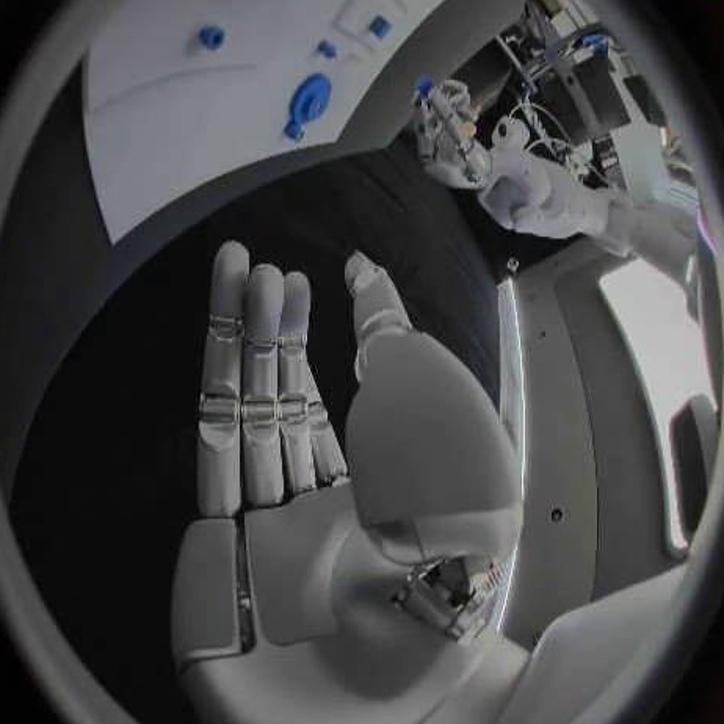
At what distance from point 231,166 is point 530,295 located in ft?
10.161

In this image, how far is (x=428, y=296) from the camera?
1311mm

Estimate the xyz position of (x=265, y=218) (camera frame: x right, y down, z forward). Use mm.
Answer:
(-354, -429, 670)

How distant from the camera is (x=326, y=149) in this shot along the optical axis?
1.129 ft

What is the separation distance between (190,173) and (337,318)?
703 mm

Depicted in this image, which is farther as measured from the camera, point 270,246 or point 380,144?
point 270,246

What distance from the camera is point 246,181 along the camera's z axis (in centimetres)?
23.3

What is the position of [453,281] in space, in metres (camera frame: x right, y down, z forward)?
(0.764, -0.534, 1.627)

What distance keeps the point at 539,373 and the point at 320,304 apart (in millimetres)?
2267

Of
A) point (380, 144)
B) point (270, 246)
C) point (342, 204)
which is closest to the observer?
point (380, 144)

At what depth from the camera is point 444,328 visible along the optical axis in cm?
138.7

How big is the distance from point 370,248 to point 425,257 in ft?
1.785

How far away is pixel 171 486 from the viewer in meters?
0.268

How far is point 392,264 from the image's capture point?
1.118 m

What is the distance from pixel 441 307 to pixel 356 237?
74.4 centimetres

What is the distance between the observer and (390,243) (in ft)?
3.742

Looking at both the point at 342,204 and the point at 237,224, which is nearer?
the point at 237,224

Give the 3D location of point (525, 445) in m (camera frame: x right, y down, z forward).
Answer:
(1.592, 0.647, 1.649)

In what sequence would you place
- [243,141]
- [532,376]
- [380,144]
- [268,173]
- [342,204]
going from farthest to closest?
[532,376] > [342,204] > [380,144] > [268,173] > [243,141]

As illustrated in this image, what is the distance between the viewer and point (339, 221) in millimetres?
908

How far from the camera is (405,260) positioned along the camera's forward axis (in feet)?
3.944

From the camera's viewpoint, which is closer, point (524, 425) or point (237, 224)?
point (237, 224)

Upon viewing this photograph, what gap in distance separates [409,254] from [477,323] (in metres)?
1.021
